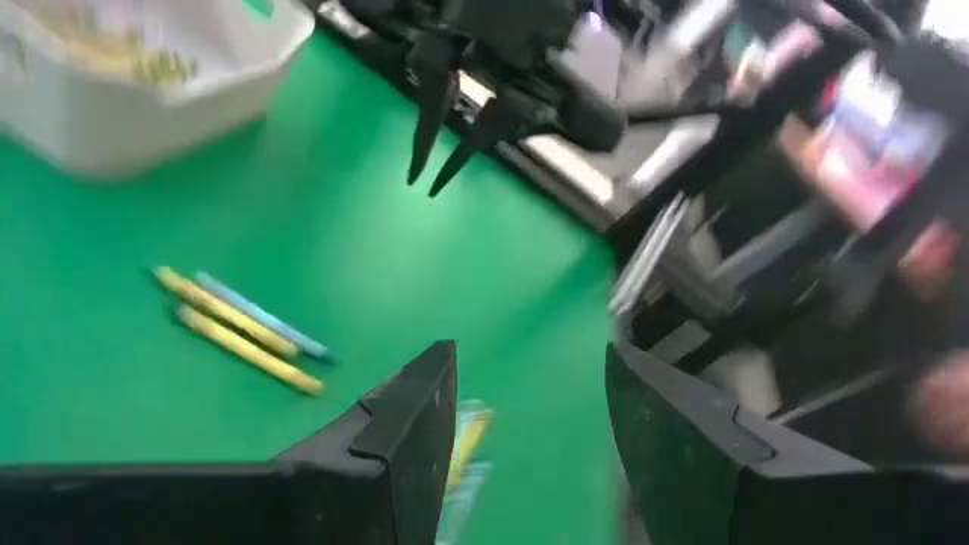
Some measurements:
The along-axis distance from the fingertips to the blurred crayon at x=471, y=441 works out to 6.8 in.
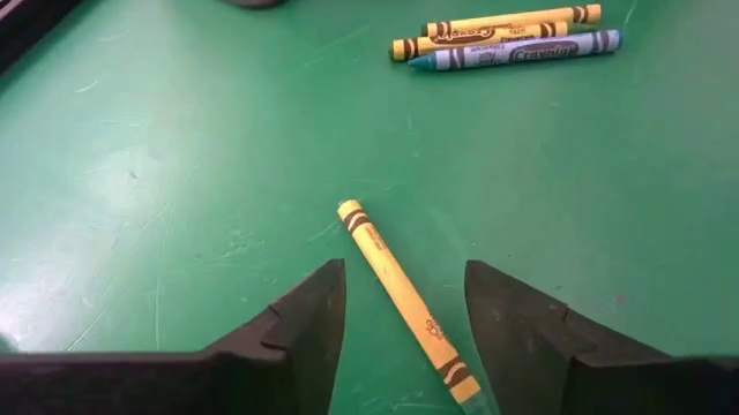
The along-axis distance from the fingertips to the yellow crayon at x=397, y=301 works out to 0.4 in.
